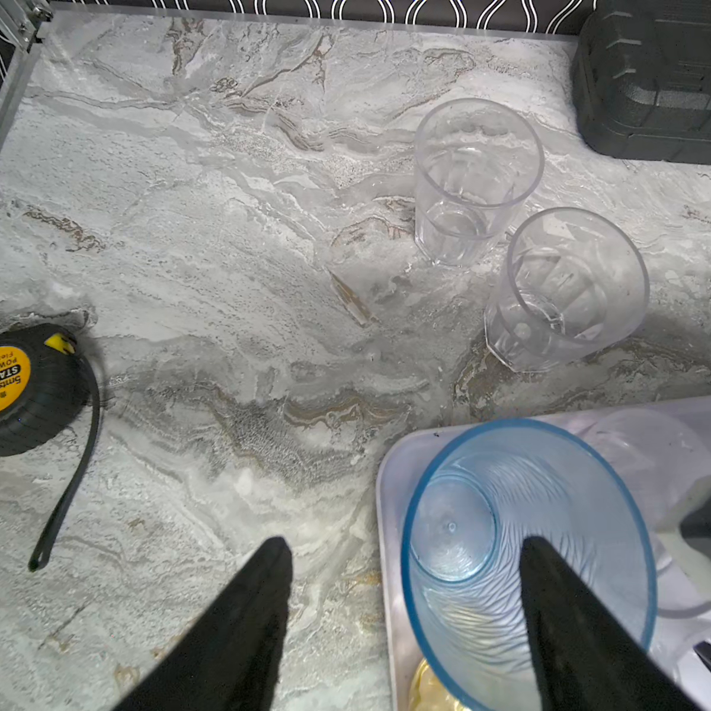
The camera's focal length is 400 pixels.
1. How far apart are the fingertips and the tape measure?
~0.267 m
